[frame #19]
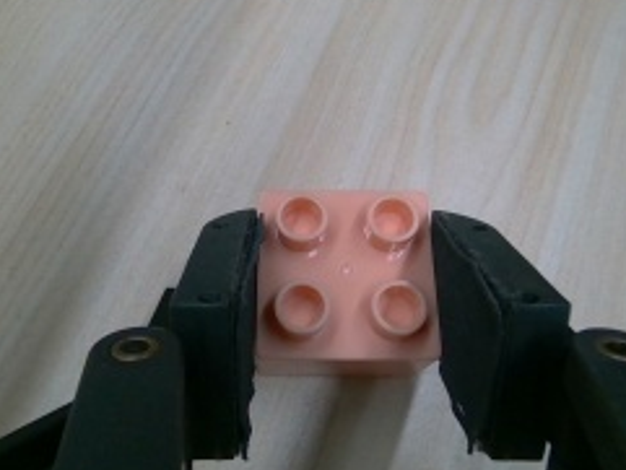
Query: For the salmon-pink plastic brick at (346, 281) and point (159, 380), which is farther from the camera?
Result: the salmon-pink plastic brick at (346, 281)
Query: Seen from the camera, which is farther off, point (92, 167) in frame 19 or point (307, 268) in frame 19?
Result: point (92, 167) in frame 19
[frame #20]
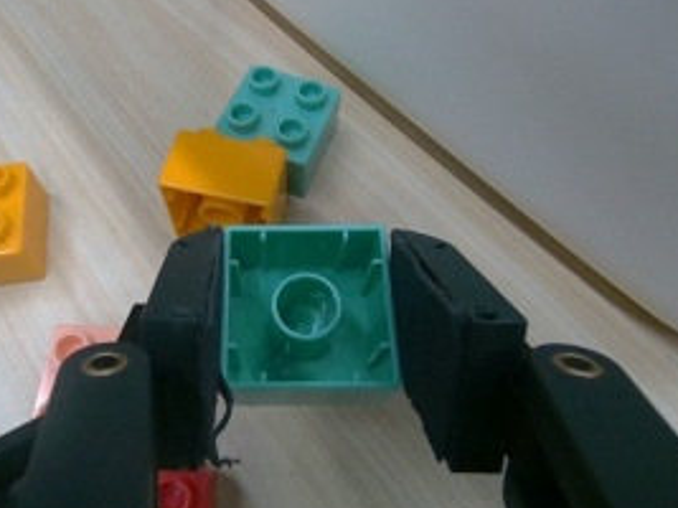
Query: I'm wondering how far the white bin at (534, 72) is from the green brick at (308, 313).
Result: 7.7 centimeters
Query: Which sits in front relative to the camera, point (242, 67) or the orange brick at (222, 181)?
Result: the orange brick at (222, 181)
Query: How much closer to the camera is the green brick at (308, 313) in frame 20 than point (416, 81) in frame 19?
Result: 3.1 centimeters
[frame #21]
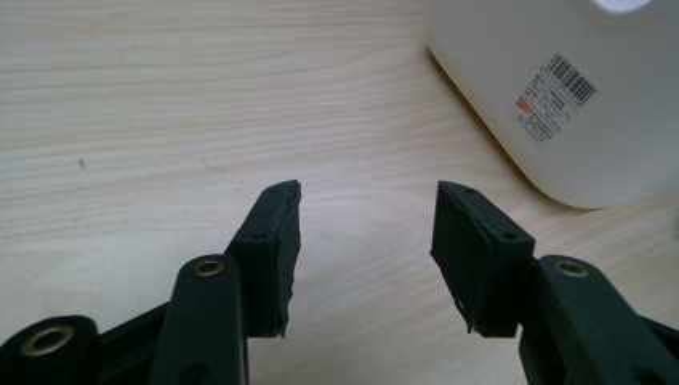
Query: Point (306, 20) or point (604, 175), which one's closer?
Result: point (604, 175)
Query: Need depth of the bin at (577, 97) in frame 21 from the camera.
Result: 14.5 centimeters
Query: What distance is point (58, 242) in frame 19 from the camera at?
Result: 11.5 centimeters
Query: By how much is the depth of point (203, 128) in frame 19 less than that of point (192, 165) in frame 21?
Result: 3.2 centimeters
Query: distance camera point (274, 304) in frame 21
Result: 7.6 centimeters
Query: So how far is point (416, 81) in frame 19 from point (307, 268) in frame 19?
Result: 7.1 centimeters
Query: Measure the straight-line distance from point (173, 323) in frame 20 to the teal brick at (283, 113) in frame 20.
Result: 11.1 centimeters
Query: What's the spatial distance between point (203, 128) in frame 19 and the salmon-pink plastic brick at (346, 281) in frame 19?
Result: 5.6 centimeters
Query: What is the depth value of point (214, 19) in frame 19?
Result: 14.3 centimeters
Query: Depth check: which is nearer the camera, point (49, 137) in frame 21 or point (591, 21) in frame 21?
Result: point (591, 21) in frame 21
